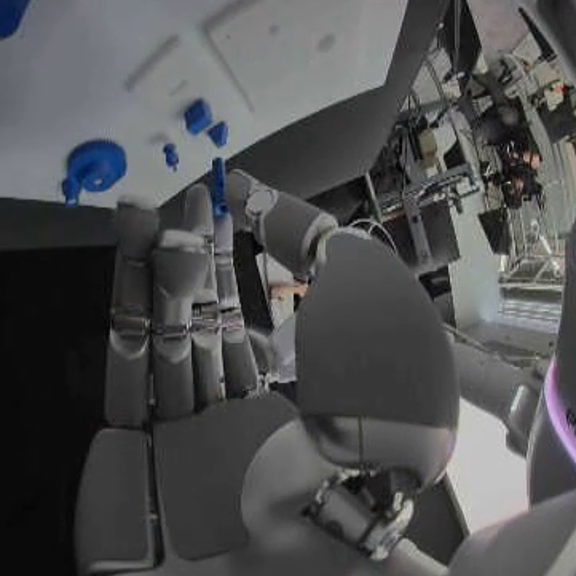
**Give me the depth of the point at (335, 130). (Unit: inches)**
12.2 in

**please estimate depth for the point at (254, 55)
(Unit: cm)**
12.7 cm

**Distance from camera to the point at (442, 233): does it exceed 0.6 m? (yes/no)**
yes

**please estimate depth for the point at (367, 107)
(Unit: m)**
0.267 m

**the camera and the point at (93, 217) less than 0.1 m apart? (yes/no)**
no

